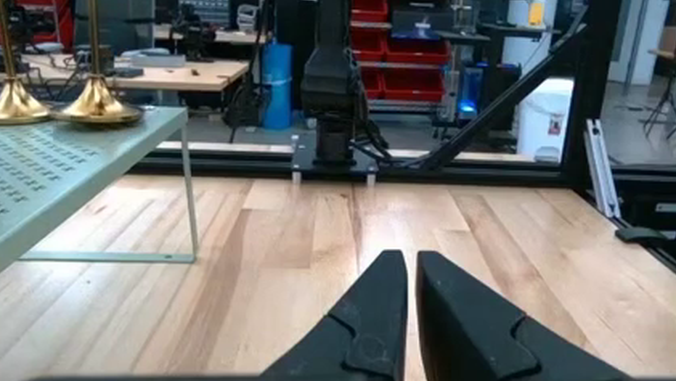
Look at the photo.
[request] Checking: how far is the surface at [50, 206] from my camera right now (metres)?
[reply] 0.244 metres
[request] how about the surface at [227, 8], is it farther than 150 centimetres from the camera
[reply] Yes
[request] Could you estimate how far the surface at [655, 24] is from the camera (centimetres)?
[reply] 375.7 centimetres
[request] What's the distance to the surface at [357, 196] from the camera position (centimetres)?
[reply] 70.0 centimetres
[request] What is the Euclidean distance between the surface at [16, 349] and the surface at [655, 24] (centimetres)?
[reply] 448.4 centimetres
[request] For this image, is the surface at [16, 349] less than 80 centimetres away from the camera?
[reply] Yes
